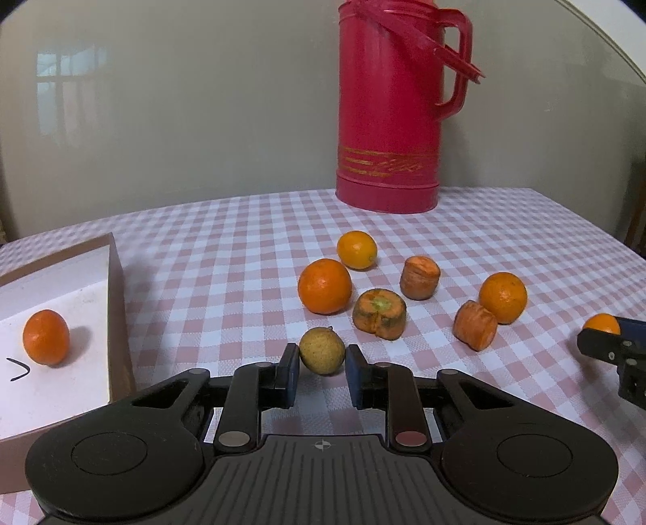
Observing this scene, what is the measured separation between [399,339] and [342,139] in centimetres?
30.0

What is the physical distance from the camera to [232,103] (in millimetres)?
401

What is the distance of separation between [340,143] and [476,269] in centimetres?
25.2

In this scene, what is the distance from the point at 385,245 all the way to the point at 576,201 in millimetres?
765

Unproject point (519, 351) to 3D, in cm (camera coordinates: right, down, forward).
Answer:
(13.8, 5.1, 17.5)

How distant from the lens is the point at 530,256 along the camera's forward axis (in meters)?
0.291

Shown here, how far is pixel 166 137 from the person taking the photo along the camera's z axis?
405 millimetres

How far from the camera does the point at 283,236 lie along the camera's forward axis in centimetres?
32.5

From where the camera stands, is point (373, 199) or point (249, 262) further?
point (373, 199)

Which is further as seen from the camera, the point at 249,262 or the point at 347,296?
the point at 249,262

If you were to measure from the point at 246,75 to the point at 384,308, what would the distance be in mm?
417

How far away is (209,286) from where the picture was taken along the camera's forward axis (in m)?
0.244

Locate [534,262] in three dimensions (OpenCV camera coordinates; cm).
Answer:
(24.0, -1.9, 28.1)

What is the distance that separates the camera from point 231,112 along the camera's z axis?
0.409 m

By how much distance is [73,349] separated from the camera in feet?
0.552

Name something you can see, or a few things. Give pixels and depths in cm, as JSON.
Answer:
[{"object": "tall red thermos", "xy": [390, 105], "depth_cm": 31.6}, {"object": "white tray", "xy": [87, 279], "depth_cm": 23.1}, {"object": "small tan round fruit", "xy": [322, 350], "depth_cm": 14.2}]

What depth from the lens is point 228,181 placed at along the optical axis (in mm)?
468
